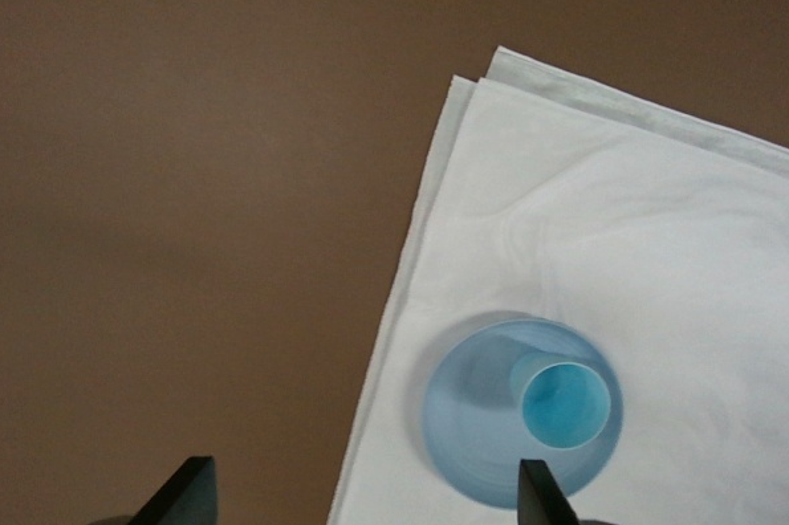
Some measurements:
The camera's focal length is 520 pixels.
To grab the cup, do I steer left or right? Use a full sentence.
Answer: With the gripper as reference, the cup sits to the right.
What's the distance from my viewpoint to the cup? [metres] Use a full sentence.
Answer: From where the picture was taken, the cup is about 0.482 meters away.
